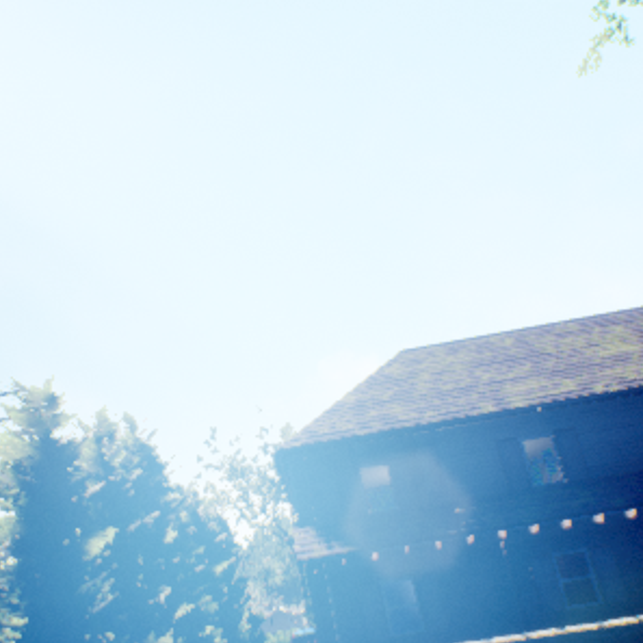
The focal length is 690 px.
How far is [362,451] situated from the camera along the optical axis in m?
21.7

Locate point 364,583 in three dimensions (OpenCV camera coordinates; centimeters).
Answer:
(124, 784, 2005)

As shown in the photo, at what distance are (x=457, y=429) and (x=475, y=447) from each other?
734mm

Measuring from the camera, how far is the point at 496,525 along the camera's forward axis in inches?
773

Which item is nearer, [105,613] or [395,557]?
[395,557]

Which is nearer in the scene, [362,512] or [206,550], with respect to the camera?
[362,512]

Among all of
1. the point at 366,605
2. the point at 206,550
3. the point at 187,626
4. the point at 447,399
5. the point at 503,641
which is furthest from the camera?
the point at 206,550

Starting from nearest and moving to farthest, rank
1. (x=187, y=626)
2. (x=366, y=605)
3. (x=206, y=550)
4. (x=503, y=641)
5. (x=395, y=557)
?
(x=503, y=641)
(x=395, y=557)
(x=366, y=605)
(x=187, y=626)
(x=206, y=550)

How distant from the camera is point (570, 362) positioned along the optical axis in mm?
24781

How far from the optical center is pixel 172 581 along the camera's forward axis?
90.2 ft

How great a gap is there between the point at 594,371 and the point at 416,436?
646 cm

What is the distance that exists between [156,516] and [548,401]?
15.3 metres

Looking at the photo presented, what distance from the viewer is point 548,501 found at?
2046 cm

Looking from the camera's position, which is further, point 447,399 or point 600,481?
point 447,399

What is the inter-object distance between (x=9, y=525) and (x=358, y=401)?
12.3 metres

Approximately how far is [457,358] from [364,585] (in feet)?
32.7

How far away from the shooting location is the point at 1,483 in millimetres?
17123

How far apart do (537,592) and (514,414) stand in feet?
17.1

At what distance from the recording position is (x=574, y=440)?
21.8 m

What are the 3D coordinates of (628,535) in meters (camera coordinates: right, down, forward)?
(8.80, 6.35, 20.67)

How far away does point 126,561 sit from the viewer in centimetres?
2160

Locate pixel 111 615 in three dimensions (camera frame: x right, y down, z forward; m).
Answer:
(-6.43, 9.06, 19.76)

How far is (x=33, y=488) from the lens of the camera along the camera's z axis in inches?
674
